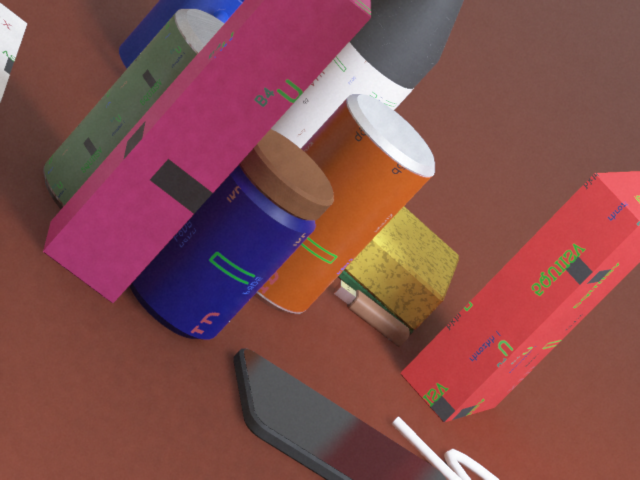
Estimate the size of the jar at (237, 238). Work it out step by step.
Physical size: about 11.7 cm
Edge pixels: (161, 323), (310, 159)
Size in pixels = sqrt((310 - 161)^2 + (323 - 159)^2) = 222 px
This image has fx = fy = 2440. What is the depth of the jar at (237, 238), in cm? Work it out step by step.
Depth = focal length * physical size / size in pixels = 2440 * 11.7 / 222 = 128.6 cm
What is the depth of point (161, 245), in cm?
124.4
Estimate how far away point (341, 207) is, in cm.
137.3
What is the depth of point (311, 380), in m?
1.366
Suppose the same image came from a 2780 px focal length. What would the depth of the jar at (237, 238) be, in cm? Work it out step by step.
Depth = focal length * physical size / size in pixels = 2780 * 11.7 / 222 = 146.5 cm
